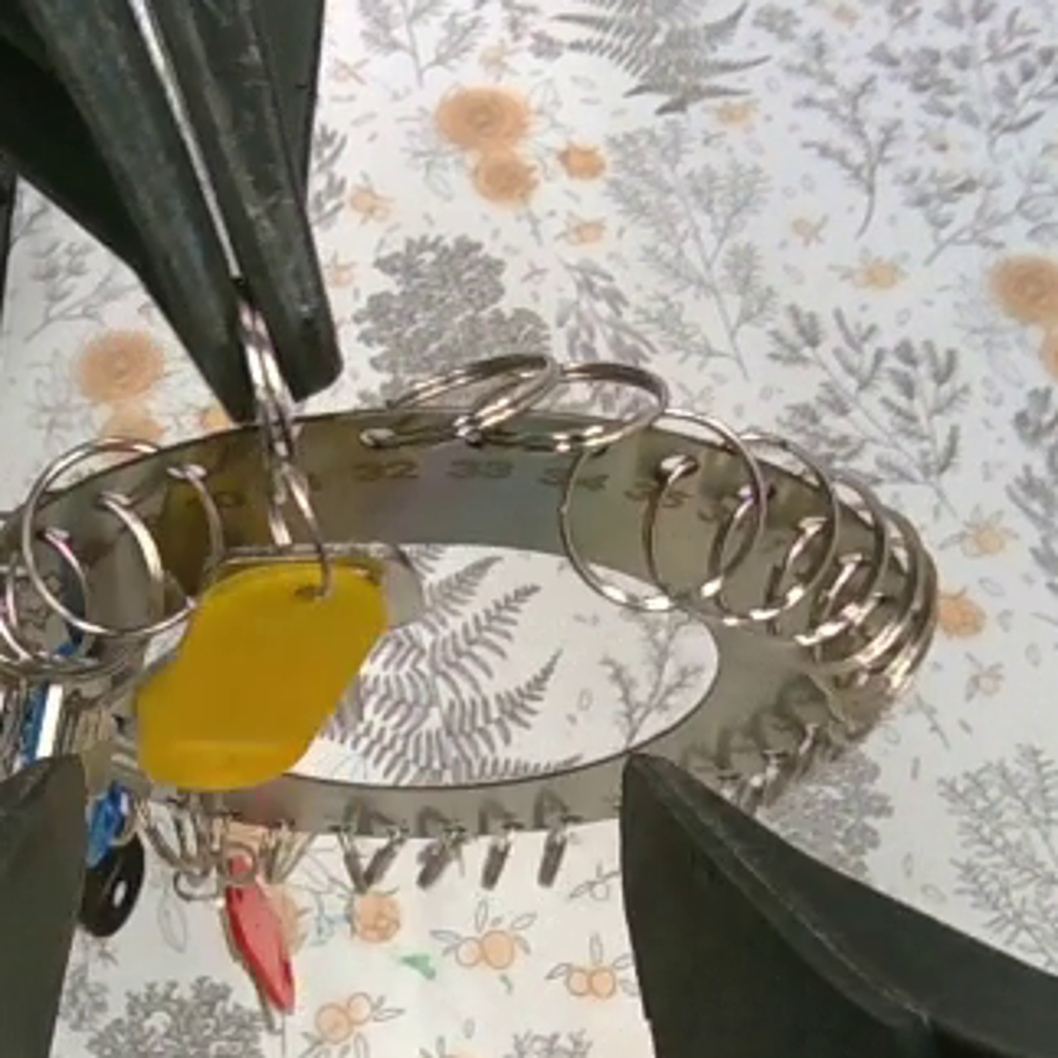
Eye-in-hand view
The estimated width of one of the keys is 19 millimeters.
